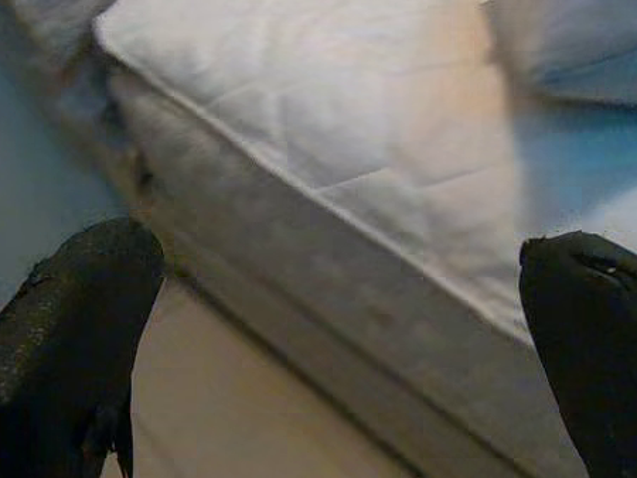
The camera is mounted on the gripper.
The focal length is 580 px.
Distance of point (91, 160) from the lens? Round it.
That's 100 cm.
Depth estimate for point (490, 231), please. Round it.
Depth: 40 cm.
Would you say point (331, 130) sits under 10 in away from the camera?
no
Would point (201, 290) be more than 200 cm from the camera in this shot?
no
